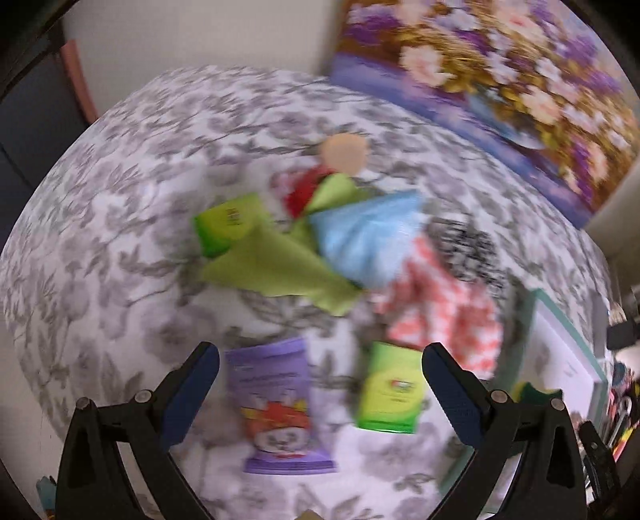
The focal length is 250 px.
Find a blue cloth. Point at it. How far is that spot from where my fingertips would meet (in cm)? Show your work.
Where the fingertips would meet: at (318, 338), depth ≈ 13.1 cm
Blue cloth: at (368, 239), depth ≈ 15.3 cm
Forward = object depth − fingertip depth = 15.3 − 13.1 = 2.2 cm
Right of the fingertips ≈ 3.2 cm
Down from the fingertips ≈ -5.7 cm
Total distance = √(forward² + right² + down²) = √(2.2² + 3.2² + (-5.7)²) = 6.9 cm
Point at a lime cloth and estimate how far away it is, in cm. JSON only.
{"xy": [276, 268], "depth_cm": 18.0}
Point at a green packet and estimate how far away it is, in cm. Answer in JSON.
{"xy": [390, 386], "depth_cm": 14.9}
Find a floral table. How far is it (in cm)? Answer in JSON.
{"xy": [119, 239], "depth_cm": 19.8}
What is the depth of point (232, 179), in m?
0.230
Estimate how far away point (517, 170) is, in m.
0.297
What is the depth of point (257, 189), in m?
0.230
